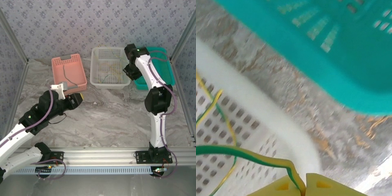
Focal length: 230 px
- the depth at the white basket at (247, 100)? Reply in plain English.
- It's roughly 22.9 cm from the lens.
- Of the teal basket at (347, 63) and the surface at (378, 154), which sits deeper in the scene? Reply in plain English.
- The surface at (378, 154) is further away.
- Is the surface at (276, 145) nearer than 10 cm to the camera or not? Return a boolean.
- false
